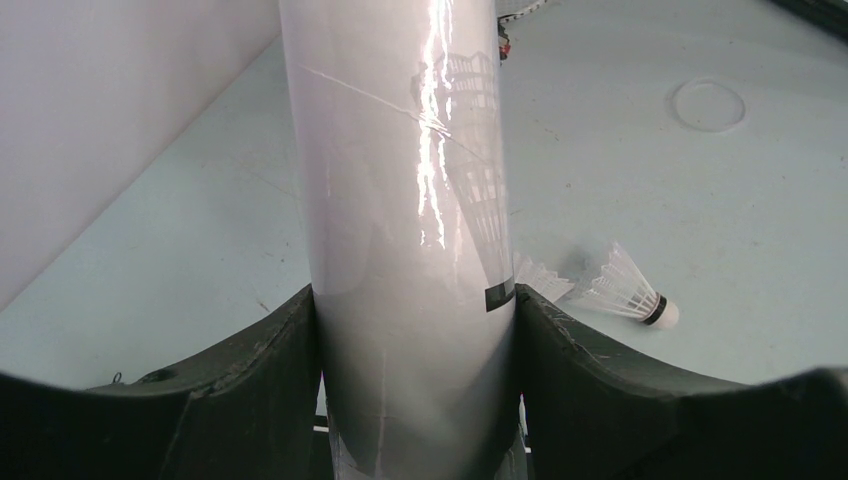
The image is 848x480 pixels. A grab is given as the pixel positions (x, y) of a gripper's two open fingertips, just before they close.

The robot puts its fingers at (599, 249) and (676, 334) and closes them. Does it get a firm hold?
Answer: Yes

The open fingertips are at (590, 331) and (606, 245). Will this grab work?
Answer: No

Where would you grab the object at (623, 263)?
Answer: [[635, 340], [644, 251]]

